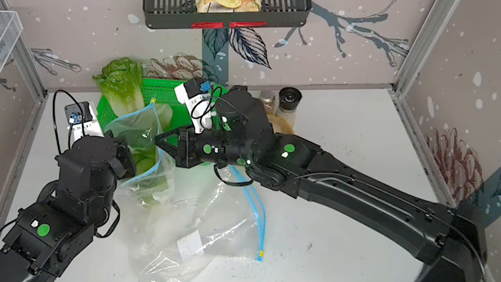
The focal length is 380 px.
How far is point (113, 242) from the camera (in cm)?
88.3
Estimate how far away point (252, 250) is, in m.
0.881
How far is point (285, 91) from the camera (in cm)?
105.6
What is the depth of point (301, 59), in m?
1.220
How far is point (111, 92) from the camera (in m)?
1.058
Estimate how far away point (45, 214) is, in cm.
47.7
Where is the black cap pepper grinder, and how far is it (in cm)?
(290, 97), 105.4 cm
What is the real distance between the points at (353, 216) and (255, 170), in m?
0.143
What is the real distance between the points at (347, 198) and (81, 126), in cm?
38.4
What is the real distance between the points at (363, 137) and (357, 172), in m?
0.648
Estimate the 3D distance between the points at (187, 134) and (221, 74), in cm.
67.5
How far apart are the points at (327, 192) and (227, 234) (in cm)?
38.2
